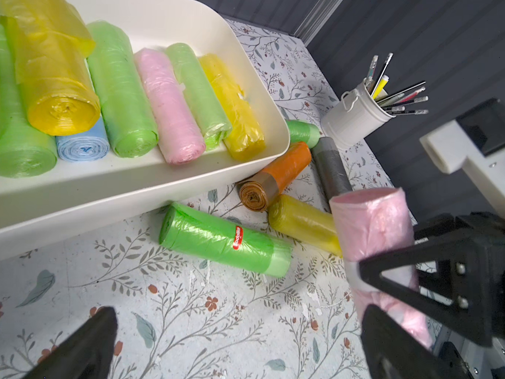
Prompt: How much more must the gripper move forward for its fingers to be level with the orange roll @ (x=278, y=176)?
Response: 23.8 centimetres

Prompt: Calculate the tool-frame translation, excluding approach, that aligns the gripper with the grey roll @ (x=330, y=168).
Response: right by 16.3 centimetres, down by 9.4 centimetres

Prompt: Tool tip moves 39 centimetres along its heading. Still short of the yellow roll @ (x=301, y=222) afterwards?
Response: no

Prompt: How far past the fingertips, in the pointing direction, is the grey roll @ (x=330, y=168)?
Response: 33.1 centimetres

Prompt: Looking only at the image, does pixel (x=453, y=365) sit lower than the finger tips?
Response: yes

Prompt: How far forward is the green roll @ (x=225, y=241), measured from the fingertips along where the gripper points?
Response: 13.7 centimetres

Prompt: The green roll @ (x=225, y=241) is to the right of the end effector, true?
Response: no

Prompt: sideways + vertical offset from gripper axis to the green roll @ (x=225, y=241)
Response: left by 1.2 centimetres, down by 8.0 centimetres

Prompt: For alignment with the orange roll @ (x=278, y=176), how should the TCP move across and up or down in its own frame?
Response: right by 5.6 centimetres, down by 6.1 centimetres

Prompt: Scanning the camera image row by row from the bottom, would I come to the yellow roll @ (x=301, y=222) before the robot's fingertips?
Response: no

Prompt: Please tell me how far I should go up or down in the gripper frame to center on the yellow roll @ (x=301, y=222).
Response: down by 10.6 centimetres

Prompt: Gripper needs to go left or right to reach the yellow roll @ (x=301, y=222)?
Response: right

